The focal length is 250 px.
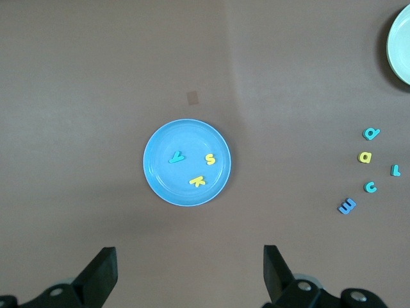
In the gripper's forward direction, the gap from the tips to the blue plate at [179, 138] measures 16 in.
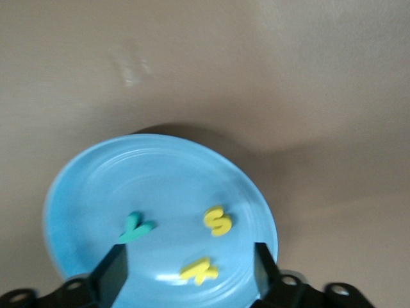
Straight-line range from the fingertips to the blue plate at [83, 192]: 4 in.
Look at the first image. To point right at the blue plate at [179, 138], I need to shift 2 in left and 3 in up.
